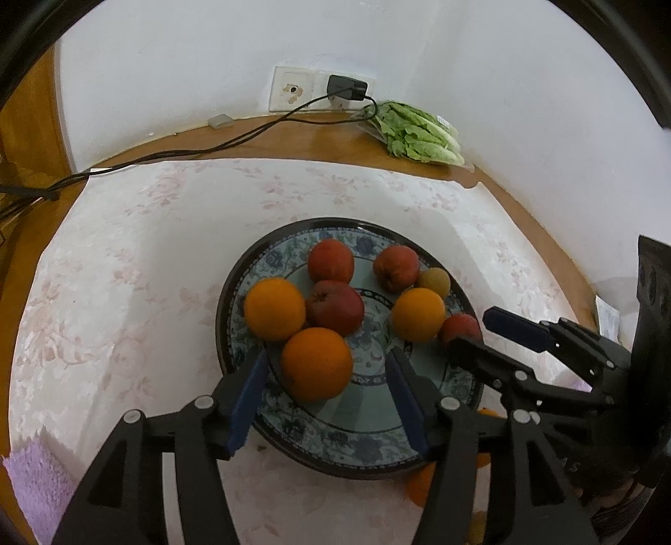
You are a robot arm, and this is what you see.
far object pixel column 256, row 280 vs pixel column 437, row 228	Pixel column 437, row 228.
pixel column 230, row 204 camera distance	208 mm.
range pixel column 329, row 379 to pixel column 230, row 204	173 mm.
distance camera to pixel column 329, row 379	108 mm.
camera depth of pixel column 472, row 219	297 mm.
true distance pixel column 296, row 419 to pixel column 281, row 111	465 mm.
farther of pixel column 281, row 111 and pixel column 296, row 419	Pixel column 281, row 111.
